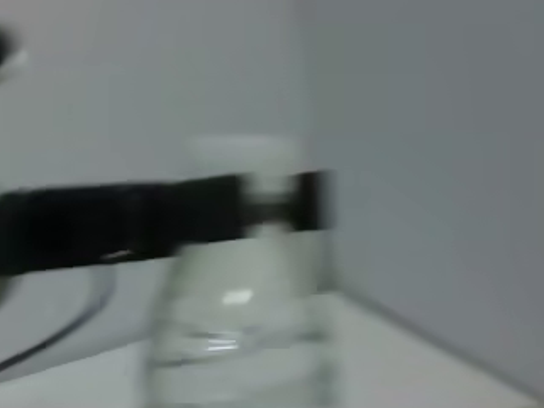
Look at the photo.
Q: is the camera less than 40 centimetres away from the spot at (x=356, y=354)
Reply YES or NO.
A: NO
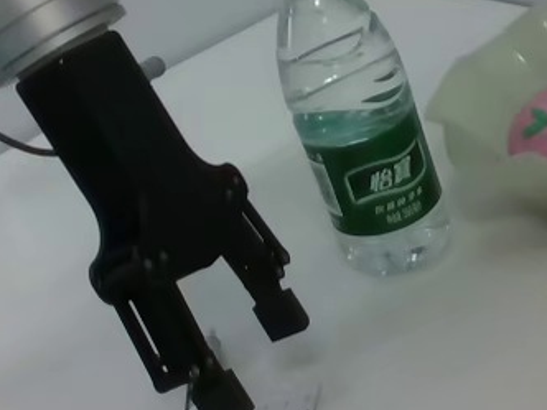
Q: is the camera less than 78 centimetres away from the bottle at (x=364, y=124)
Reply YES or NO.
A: YES
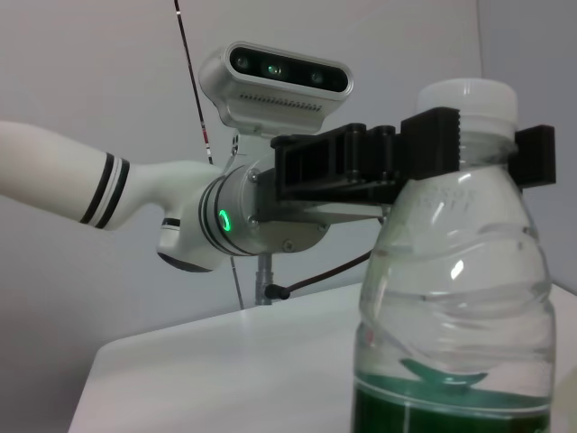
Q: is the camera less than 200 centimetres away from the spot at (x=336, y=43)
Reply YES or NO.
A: YES
